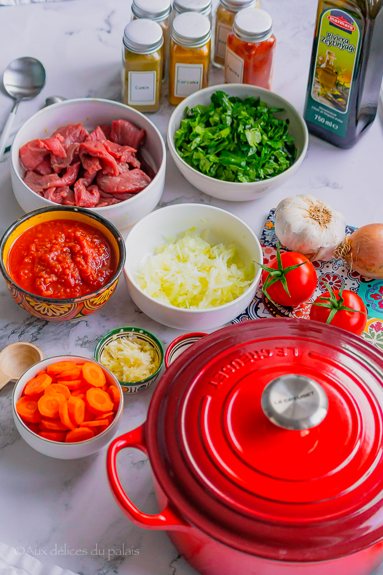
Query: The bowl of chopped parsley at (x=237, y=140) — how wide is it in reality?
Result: 160 millimetres.
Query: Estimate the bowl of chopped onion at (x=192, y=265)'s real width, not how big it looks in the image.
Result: 140 millimetres.
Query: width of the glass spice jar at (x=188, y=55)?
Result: 46 millimetres.
